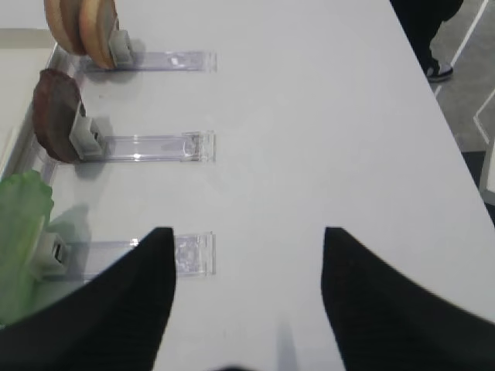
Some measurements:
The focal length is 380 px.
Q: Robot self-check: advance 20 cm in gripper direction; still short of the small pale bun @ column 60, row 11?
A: yes
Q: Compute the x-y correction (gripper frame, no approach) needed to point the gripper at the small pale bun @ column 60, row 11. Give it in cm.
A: left 19.6, up 7.9
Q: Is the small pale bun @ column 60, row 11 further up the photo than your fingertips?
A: yes
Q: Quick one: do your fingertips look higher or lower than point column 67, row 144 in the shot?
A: lower
